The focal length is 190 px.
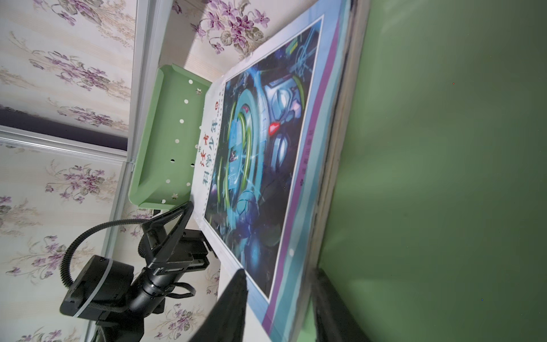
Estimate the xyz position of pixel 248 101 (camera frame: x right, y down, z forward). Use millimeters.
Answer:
(-28, -63, 188)

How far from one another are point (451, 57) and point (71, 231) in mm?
927

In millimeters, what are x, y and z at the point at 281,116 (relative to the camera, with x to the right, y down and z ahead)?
(3, -35, 138)

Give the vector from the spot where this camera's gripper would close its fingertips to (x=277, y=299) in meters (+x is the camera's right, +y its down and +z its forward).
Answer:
(0.001, 0.019, 0.015)

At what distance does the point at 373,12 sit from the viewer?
0.318 feet

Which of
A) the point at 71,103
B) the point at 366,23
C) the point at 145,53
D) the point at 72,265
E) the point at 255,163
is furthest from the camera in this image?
the point at 72,265

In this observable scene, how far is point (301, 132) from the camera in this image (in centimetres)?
11.7

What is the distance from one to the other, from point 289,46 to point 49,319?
92.4 centimetres

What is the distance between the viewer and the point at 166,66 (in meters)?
0.277

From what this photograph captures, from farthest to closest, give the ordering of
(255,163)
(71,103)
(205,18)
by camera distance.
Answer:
1. (71,103)
2. (205,18)
3. (255,163)

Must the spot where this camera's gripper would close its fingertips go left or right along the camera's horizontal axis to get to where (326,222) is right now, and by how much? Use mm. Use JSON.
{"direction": "right", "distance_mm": 27}

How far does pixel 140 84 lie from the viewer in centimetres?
30.9

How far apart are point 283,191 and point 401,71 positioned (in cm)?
8.2

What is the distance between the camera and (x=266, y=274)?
121 mm

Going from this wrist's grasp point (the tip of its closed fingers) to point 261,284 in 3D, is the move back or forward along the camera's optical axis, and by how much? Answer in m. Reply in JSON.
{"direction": "forward", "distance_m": 0.028}

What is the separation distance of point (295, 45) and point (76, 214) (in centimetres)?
85.3

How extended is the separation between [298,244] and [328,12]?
0.422 ft

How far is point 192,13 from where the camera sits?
28.6 cm

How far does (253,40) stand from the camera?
318mm

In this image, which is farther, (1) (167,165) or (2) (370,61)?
(1) (167,165)

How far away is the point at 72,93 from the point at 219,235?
1.973 ft

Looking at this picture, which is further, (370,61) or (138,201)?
(138,201)

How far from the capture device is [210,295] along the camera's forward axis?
2.693 feet

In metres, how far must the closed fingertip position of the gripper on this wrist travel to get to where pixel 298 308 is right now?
0.022

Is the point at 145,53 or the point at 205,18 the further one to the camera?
the point at 205,18

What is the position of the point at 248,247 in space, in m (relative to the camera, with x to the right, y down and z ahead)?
(-0.022, 0.055, 0.146)

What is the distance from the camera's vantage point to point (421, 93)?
0.239ft
